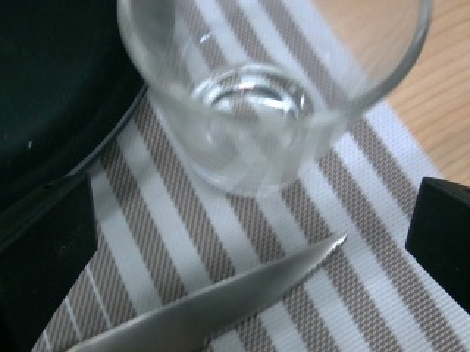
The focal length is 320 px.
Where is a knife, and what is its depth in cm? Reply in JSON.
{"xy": [176, 326], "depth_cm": 12.9}
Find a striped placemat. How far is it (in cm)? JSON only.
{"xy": [185, 235], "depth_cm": 14.3}
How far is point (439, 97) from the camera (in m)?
0.161
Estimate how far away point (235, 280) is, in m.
0.133
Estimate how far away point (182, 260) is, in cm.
14.0
